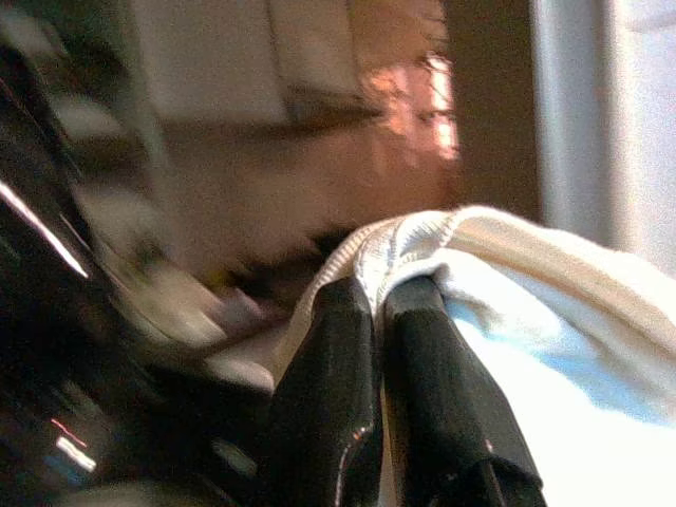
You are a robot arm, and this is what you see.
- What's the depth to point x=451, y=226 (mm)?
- I'd say 92 mm.
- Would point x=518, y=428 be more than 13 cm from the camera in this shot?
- no
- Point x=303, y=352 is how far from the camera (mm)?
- Estimated at 69 mm.
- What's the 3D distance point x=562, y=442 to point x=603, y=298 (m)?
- 0.035 m or so.
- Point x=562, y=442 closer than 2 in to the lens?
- no
